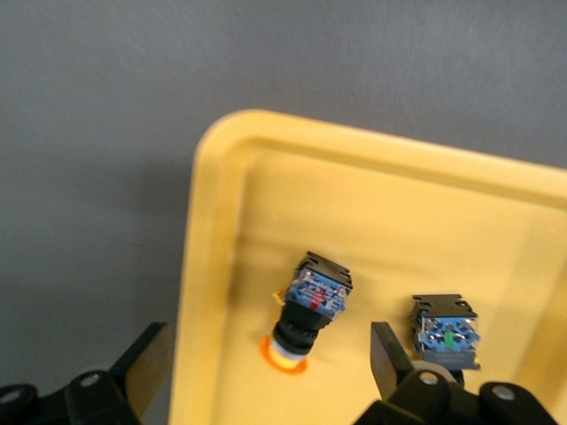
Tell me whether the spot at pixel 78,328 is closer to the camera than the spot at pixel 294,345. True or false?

false

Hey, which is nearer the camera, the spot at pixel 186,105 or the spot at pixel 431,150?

the spot at pixel 431,150

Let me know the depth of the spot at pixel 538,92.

around 196mm

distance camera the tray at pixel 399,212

around 224mm

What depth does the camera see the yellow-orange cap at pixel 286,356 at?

around 225mm

